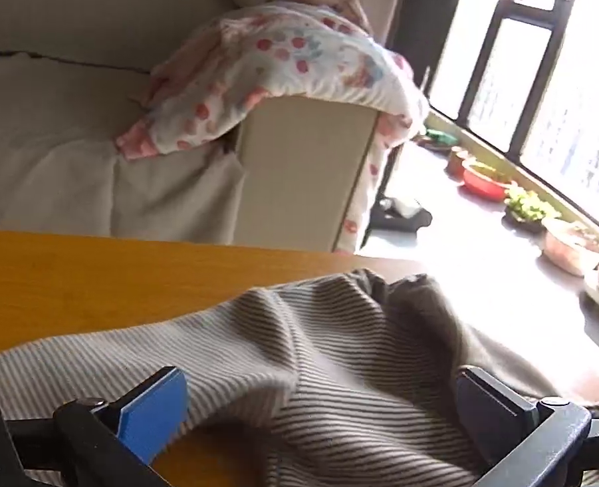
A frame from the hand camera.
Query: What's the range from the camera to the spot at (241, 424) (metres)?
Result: 0.251 m
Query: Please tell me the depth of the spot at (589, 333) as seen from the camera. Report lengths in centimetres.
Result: 162.6 cm
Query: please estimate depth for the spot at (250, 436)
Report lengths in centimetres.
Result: 24.5 cm
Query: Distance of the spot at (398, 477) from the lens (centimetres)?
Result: 20.6 cm
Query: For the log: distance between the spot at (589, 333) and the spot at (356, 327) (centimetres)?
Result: 169.5 cm
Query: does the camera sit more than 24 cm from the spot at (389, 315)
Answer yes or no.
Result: Yes
